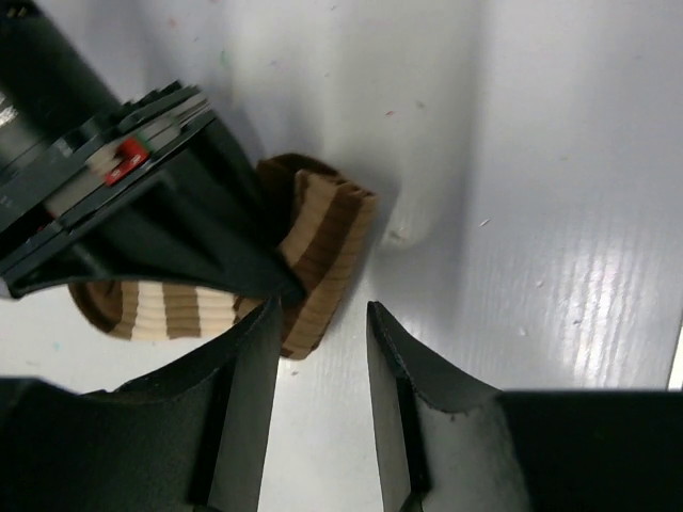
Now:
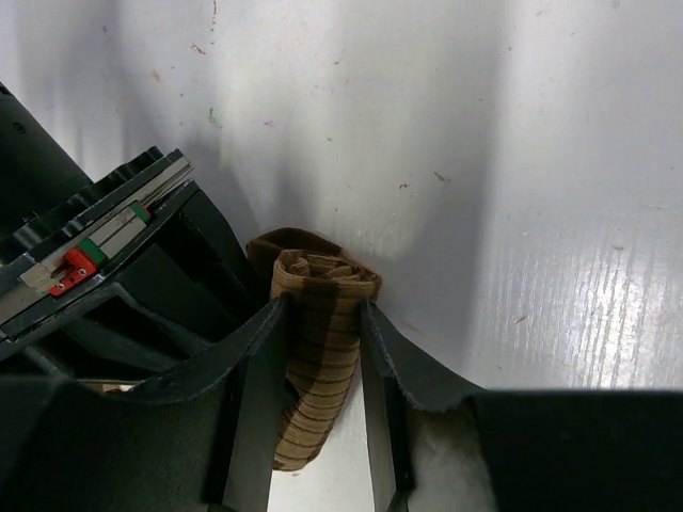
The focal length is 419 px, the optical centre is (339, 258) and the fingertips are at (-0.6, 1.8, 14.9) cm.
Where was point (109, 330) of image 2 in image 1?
[147, 224]
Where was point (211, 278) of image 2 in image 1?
[232, 186]
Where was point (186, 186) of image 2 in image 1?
[207, 112]
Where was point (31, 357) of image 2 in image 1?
[77, 256]
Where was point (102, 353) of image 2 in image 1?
[135, 257]
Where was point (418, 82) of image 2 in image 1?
[405, 24]
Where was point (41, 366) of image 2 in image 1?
[84, 265]
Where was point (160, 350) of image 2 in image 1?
[189, 248]
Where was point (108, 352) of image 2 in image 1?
[140, 255]
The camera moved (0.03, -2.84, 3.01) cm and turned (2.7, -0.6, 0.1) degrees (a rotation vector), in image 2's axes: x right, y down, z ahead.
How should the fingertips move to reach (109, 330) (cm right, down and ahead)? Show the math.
In image 1: (147, 224)
Lens distortion: small
Corrected for the turn = (147, 224) rotated by (-2.7, 0.6, -0.1) degrees = (153, 244)
Shift in y = 244 - 330 = -86 px
Pixels from centre = 244 - 258 = -14 px
Depth = (focal length × move down - pixels from centre × move ahead) / shift = (419 × (-2.84) - (-14) × 3.01) / (-86) = (-1189.96 - (-42.14)) / (-86) = -1147.82 / (-86) = 13.3 cm
Right of the camera = (x - centre x) × depth / focal length = (109 - 339) × 13.3 / 419 = -7.3 cm
Down from the camera = (y - centre y) × depth / focal length = (330 - 258) × 13.3 / 419 = 2.3 cm
From the fingertips = (right, down, depth) - fingertips = (-7.3, 2.3, 13.3) - (-0.6, 1.8, 14.9) = (-6.7, 0.5, -1.6) cm
If I closed now, would that point be between the fingertips? no
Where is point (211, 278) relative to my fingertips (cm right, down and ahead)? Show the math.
In image 1: (232, 186)
Lens distortion: small
Corrected for the turn = (232, 186) rotated by (-2.7, 0.6, -0.1) degrees = (237, 207)
Shift in y = 207 - 278 = -71 px
Pixels from centre = 207 - 258 = -51 px
Depth = (focal length × move down - pixels from centre × move ahead) / shift = (419 × (-2.84) - (-51) × 3.01) / (-71) = (-1189.96 - (-153.51)) / (-71) = -1036.45 / (-71) = 14.6 cm
Right of the camera = (x - centre x) × depth / focal length = (211 - 339) × 14.6 / 419 = -4.5 cm
Down from the camera = (y - centre y) × depth / focal length = (278 - 258) × 14.6 / 419 = 0.7 cm
From the fingertips = (right, down, depth) - fingertips = (-4.5, 0.7, 14.6) - (-0.6, 1.8, 14.9) = (-3.9, -1.1, -0.3) cm
If I closed now, would that point be between the fingertips? maybe
